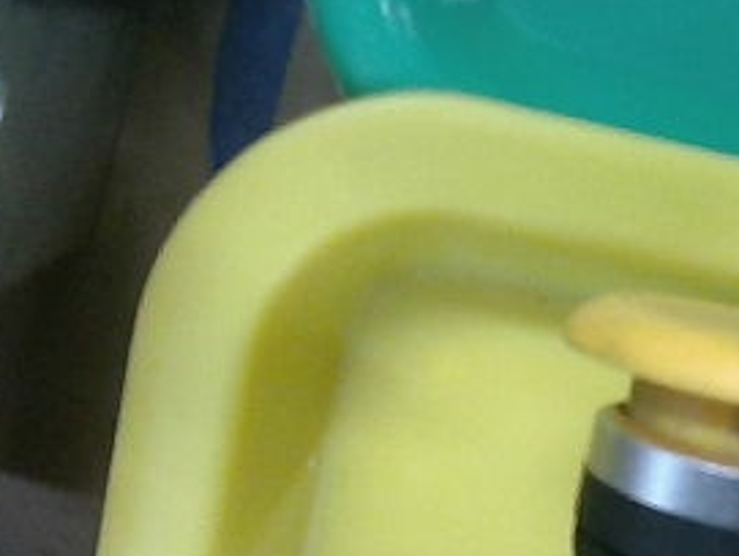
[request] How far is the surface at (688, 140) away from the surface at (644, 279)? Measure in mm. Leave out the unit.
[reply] 20
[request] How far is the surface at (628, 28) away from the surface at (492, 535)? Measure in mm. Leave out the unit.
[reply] 77
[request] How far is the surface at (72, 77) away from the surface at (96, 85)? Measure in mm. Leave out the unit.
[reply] 12
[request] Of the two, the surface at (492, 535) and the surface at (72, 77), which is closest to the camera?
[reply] surface at (72, 77)
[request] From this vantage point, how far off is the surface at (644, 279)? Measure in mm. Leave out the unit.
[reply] 164
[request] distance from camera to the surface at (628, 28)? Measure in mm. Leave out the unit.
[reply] 177
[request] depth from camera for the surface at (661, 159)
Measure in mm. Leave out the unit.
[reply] 154
